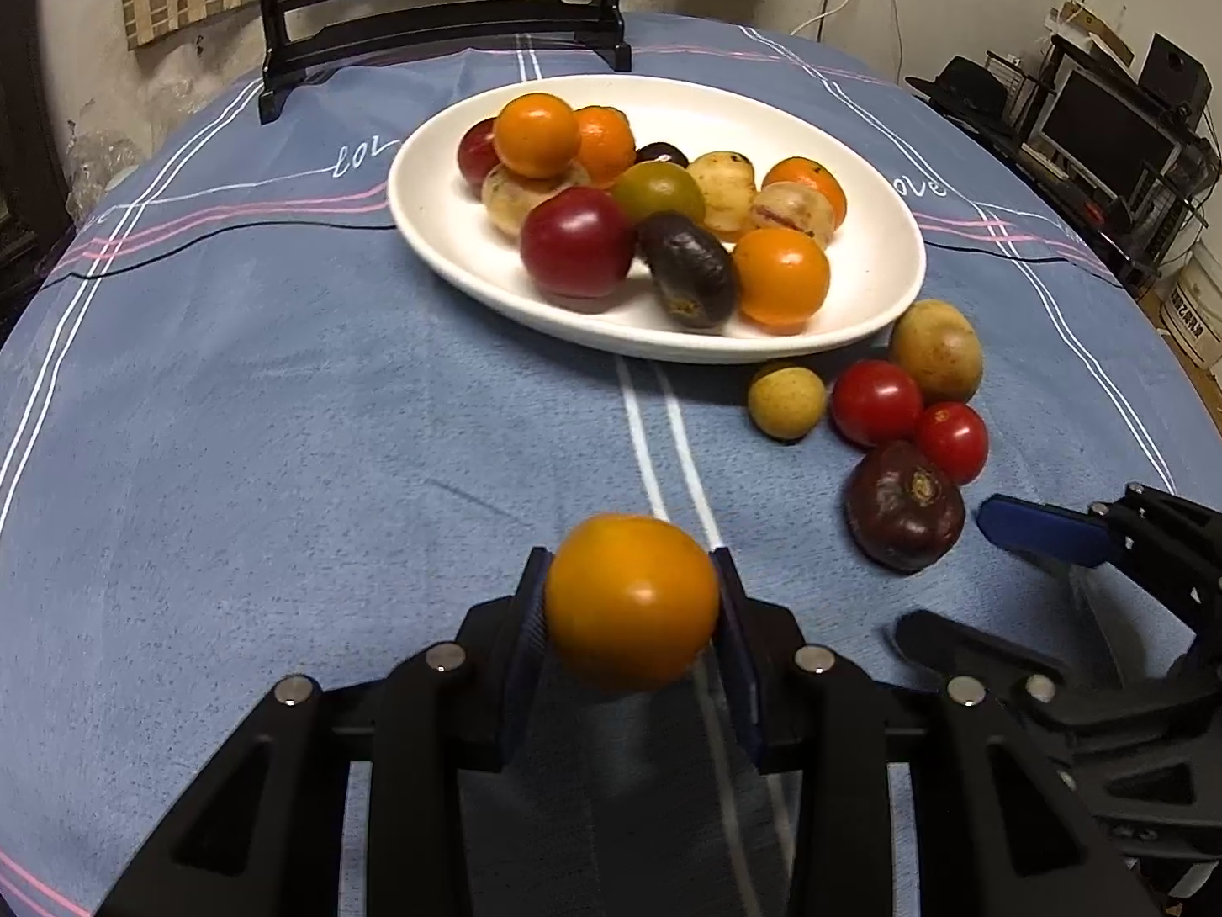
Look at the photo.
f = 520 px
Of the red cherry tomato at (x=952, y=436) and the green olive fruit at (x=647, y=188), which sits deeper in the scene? The green olive fruit
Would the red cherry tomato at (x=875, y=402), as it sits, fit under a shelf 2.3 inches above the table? Yes
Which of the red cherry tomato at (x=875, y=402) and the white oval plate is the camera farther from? The white oval plate
